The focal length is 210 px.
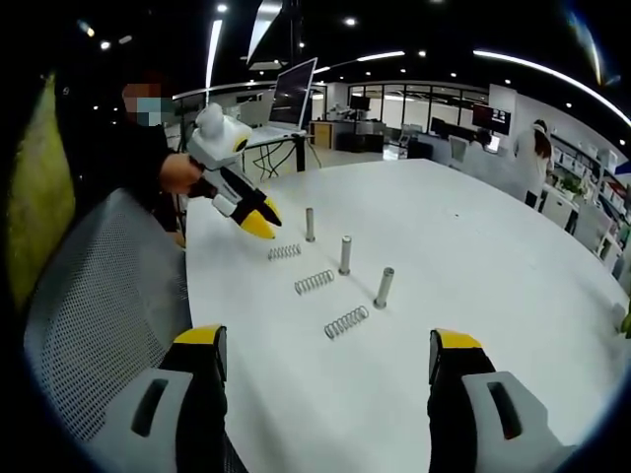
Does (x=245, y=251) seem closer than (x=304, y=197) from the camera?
Yes

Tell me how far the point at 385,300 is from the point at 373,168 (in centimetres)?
64.5

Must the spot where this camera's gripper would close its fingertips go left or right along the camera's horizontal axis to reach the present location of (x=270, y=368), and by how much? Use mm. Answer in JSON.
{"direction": "left", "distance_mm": 57}

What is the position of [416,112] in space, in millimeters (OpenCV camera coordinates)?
(2563, -3531, 4574)

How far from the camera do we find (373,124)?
443.1 cm

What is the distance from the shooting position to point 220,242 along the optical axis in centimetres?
35.3

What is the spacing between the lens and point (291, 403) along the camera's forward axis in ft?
0.48

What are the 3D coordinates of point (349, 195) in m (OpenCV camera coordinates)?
(0.067, -0.116, 0.529)

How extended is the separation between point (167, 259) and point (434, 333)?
0.36 m

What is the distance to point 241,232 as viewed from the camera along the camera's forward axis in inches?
15.12

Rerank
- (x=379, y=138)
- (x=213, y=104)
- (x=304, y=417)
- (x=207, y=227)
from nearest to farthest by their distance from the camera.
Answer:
(x=304, y=417)
(x=213, y=104)
(x=207, y=227)
(x=379, y=138)

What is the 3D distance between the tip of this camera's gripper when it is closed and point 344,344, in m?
0.09

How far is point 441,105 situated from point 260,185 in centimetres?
589.5

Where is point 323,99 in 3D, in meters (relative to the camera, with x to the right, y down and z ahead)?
(0.005, -4.212, 5.192)

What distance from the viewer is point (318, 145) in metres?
4.62

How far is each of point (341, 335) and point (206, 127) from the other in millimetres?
293

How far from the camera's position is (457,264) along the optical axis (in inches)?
11.96

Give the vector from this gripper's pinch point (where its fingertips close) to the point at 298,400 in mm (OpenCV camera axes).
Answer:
(-27, 84, 23)

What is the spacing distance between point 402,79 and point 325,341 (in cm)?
649.5

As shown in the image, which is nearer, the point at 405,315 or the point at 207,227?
the point at 405,315

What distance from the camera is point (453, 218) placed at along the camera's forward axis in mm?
445

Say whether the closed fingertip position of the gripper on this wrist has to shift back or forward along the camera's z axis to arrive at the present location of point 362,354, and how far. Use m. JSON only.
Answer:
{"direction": "forward", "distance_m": 0.065}

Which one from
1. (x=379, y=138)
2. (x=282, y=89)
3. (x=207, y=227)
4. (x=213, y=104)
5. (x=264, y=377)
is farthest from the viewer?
(x=379, y=138)

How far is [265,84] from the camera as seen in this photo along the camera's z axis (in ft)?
14.56

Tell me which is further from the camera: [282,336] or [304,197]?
[304,197]

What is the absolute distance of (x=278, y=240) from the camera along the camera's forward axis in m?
0.36

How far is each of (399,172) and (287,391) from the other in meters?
0.78
